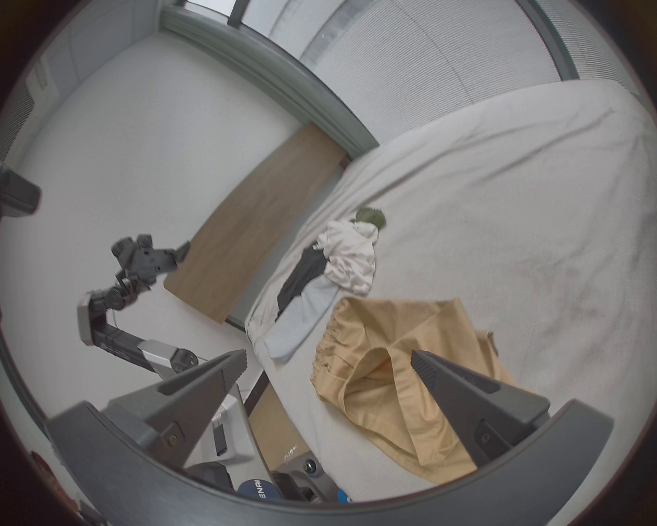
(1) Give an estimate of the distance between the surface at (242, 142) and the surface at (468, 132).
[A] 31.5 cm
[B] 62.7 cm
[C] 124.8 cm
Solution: [C]
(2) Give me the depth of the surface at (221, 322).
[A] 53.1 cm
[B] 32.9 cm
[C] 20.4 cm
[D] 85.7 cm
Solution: [D]
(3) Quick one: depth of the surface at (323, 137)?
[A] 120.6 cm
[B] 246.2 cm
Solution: [A]
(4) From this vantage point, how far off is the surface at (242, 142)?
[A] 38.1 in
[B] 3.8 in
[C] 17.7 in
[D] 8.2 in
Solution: [A]
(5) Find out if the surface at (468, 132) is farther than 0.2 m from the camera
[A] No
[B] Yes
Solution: [B]
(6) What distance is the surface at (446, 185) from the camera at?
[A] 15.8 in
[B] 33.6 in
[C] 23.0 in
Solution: [A]
